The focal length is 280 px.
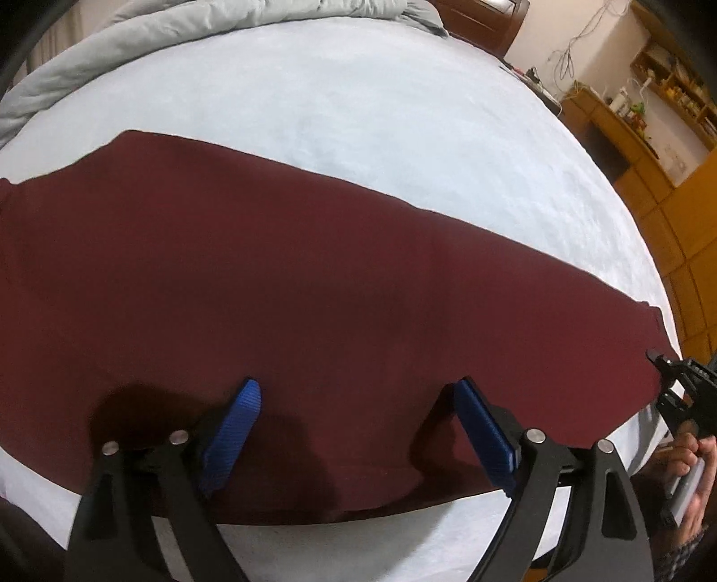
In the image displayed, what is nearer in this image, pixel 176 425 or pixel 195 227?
pixel 176 425

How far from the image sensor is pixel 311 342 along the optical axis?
0.384ft

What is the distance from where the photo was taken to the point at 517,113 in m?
0.420

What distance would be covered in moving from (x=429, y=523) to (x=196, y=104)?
384 mm

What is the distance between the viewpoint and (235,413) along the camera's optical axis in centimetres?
8.2

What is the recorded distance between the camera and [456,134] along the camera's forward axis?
26.4cm

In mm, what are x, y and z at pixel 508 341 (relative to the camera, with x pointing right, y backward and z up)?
(89, -144, -23)

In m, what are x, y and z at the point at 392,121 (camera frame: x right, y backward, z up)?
(0.036, -0.241, 0.191)

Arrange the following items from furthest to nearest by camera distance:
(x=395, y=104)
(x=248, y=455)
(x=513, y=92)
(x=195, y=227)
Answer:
(x=513, y=92) → (x=395, y=104) → (x=195, y=227) → (x=248, y=455)

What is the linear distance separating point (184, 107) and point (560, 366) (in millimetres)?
400

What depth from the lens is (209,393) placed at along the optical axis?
0.095m

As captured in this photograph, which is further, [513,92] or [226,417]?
[513,92]

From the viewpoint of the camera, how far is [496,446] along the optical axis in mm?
71

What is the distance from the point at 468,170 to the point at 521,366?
18.7 cm

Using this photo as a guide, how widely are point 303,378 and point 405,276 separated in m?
0.072

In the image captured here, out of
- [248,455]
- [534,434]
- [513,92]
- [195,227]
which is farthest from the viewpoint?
[513,92]

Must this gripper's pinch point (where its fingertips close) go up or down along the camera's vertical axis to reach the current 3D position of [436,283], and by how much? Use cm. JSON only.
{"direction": "up", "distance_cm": 4.6}

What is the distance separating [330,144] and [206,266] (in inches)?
5.80

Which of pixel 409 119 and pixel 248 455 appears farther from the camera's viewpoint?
pixel 409 119

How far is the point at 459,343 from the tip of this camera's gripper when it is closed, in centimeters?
5.5

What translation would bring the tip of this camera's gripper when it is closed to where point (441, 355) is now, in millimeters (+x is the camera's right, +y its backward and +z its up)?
(42, 0, 9)

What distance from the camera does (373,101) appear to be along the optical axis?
0.845 feet

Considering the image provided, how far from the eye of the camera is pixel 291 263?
0.126 meters

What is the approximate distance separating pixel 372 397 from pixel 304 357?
0.034 meters

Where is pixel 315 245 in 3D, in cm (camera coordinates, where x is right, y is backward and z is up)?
(-2.1, -13.3, 2.9)

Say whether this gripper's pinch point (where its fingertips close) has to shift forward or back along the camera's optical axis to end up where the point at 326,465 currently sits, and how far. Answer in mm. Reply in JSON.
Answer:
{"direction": "back", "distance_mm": 30}

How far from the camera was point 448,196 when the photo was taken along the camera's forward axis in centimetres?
19.9
